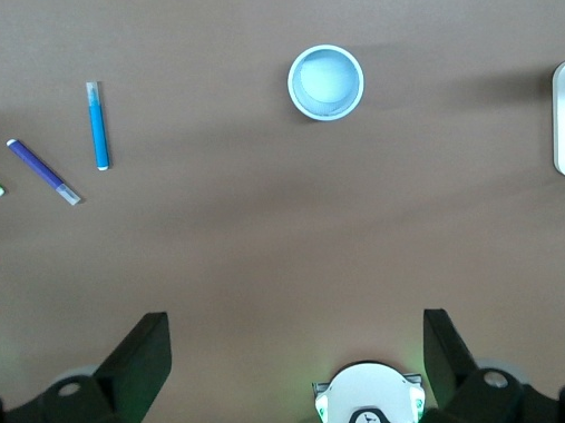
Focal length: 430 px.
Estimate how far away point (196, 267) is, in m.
0.697
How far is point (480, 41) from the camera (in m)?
0.583
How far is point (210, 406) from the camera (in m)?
0.773
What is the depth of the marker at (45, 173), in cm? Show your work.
True size ≈ 13.4 cm
Endpoints: (9, 140), (77, 202)
Size in the image = √((77 - 9)² + (202 - 140)²) = 92 px
Distance = focal length · true size / size in the image = 430 · 13.4 / 92 = 62.6 cm
